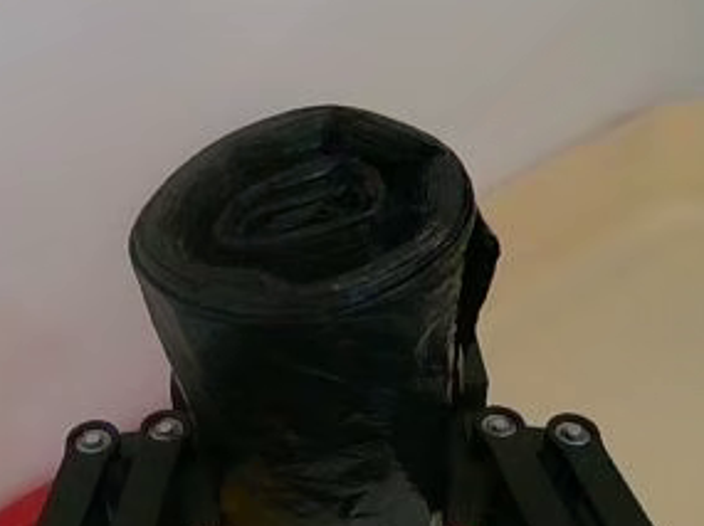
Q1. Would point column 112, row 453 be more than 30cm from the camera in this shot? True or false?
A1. False

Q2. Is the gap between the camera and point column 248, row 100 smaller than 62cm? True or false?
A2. True

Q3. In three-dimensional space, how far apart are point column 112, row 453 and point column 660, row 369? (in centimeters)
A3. 45.9cm

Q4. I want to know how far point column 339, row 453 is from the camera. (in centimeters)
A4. 14.5cm

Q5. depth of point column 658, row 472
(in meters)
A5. 0.494m

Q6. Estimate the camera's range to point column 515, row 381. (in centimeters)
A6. 54.9cm

